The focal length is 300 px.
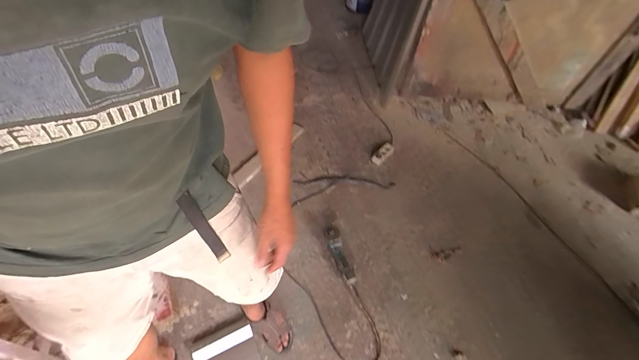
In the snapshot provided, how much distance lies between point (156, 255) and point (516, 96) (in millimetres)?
2600

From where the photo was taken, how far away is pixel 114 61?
18.7 cm

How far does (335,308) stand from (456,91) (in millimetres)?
1856

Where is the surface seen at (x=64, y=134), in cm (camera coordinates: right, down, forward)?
(-17.6, -3.1, 20.8)

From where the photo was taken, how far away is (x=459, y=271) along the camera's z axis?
1439 millimetres

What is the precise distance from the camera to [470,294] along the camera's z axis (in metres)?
1.390

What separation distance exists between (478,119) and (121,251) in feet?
7.719

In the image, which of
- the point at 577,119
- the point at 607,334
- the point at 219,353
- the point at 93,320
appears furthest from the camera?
the point at 577,119

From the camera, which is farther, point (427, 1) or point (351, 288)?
point (427, 1)

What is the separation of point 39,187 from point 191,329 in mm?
1156

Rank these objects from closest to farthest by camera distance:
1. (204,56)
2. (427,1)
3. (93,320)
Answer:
(204,56)
(93,320)
(427,1)

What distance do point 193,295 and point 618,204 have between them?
229.9 centimetres

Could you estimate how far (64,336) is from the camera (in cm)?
53.1

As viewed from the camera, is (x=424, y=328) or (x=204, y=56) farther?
(x=424, y=328)

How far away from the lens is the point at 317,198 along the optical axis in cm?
166.6

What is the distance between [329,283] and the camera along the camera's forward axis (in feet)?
4.468

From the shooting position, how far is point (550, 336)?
1308 mm

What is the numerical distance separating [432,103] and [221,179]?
7.013 ft

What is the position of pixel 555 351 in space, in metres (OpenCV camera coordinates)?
(0.989, 0.717, 1.261)

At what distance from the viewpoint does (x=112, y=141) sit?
255mm

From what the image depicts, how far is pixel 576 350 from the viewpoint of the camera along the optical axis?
1.256m

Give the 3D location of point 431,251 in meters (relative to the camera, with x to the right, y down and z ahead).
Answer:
(0.554, 0.351, 1.488)

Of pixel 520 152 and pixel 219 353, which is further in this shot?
pixel 520 152
